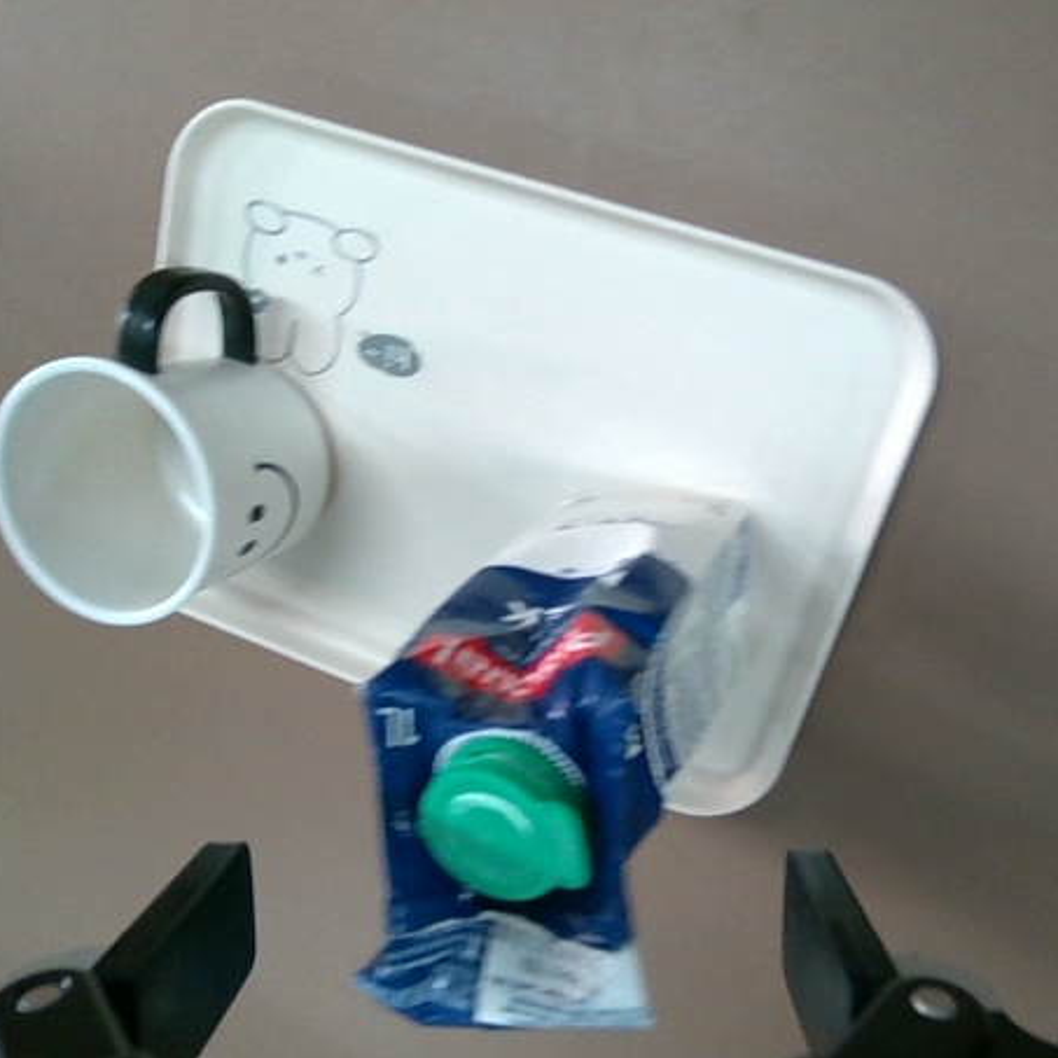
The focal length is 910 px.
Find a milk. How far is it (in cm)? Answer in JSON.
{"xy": [514, 771], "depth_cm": 17.2}
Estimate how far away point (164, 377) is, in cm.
31.3
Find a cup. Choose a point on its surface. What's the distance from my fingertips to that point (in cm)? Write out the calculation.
Where the fingertips would meet: at (528, 872), depth: about 16.4 cm
Cup: at (164, 482), depth: about 37.9 cm
Ahead = object depth - fingertip depth = 37.9 - 16.4 = 21.5 cm
Right of the fingertips: about -16.7 cm
Down from the fingertips: about -8.5 cm
Distance = sqrt(ahead^2 + right^2 + down^2) = sqrt(21.5^2 + (-16.7)^2 + (-8.5)^2) = 28.5 cm
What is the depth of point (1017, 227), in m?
0.302
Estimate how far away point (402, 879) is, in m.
0.185
